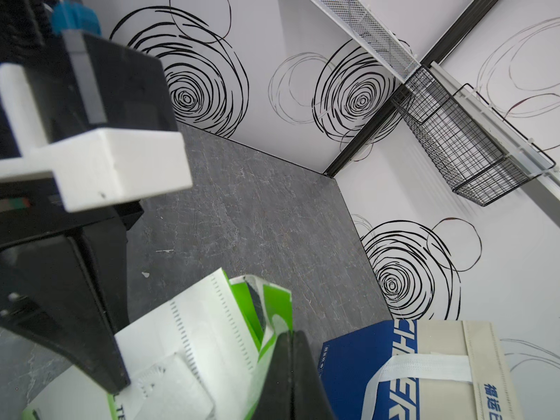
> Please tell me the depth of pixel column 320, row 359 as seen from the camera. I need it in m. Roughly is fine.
0.41 metres
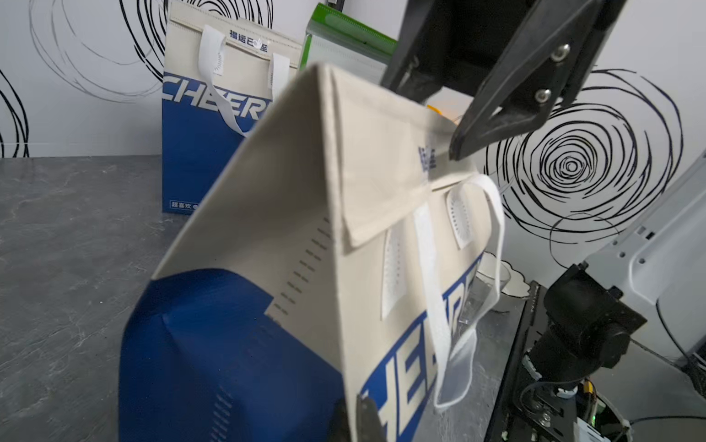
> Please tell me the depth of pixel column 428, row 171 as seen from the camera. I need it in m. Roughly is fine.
0.13 metres
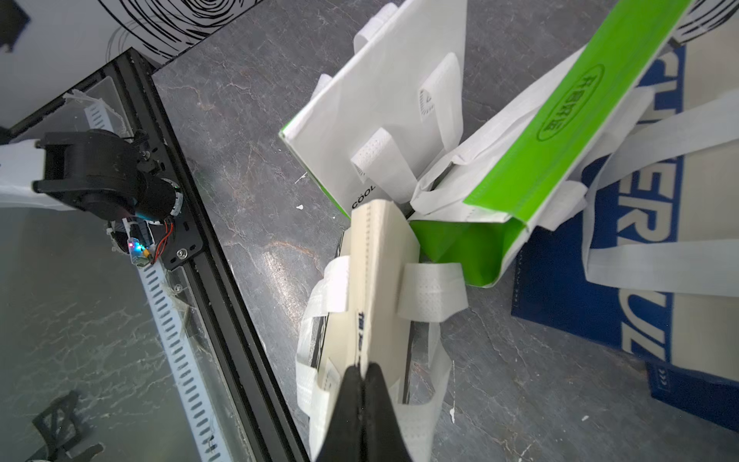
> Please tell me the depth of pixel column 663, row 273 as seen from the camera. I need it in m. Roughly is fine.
0.14 metres
